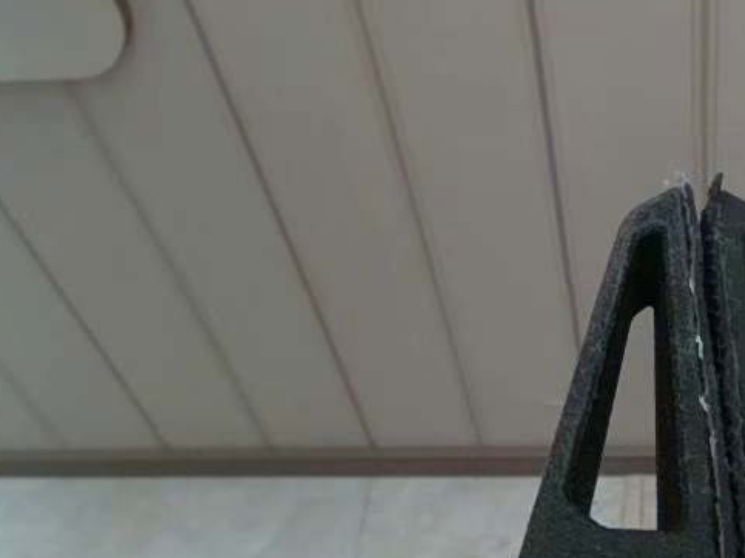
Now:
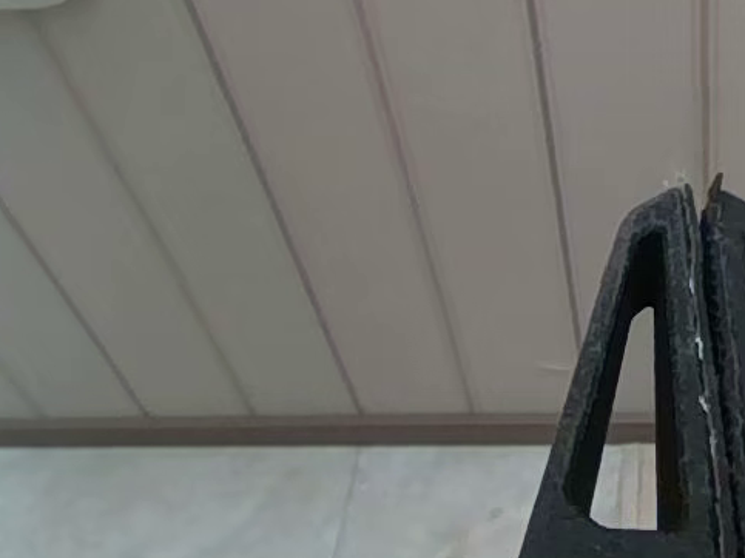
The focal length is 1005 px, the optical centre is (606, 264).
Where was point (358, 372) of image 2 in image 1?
[369, 402]
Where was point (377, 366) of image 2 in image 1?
[388, 402]
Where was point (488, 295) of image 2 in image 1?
[495, 337]
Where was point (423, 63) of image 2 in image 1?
[437, 128]
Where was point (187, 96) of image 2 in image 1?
[213, 157]
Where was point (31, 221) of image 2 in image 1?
[61, 269]
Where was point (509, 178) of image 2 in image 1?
[517, 231]
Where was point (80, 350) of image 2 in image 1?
[105, 387]
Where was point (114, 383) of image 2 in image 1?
[136, 417]
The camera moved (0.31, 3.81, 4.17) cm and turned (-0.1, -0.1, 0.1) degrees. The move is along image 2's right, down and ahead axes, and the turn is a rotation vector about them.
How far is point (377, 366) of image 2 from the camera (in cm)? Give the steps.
In image 1: (388, 402)
Lens distortion: small
Without the rotation = (388, 402) rotated by (0.1, 0.1, -0.1) degrees = (390, 401)
Disparity in y = 401 - 366 = 35 px
Pixels from centre = 401 - 264 = 137 px
Depth = (focal length * move down - pixels from centre * move ahead) / disparity = (1005 * 3.81 - 137 * 4.17) / 35 = (3829.05 - 571.29) / 35 = 3257.76 / 35 = 93.1 cm
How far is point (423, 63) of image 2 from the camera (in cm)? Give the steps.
In image 1: (437, 128)
Lens distortion: small
Without the rotation = (437, 128) rotated by (0.1, 0.1, -0.1) degrees = (439, 127)
Disparity in y = 127 - 63 = 64 px
Pixels from centre = 127 - 264 = -137 px
Depth = (focal length * move down - pixels from centre * move ahead) / disparity = (1005 * 3.81 - (-137) * 4.17) / 64 = (3829.05 - (-571.29)) / 64 = 4400.34 / 64 = 68.8 cm
